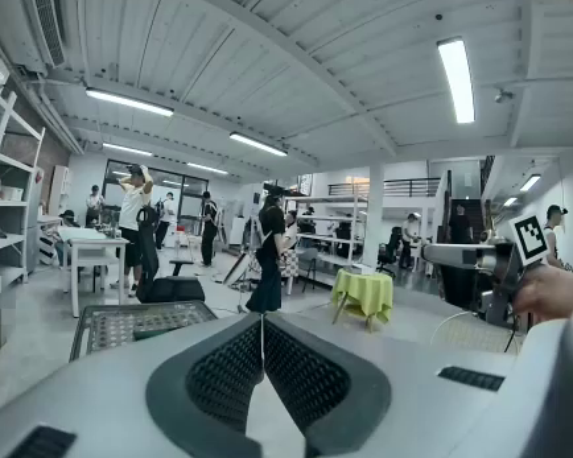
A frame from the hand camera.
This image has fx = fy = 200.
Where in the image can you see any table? (132, 326)
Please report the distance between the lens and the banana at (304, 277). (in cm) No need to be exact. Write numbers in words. Banana not visible
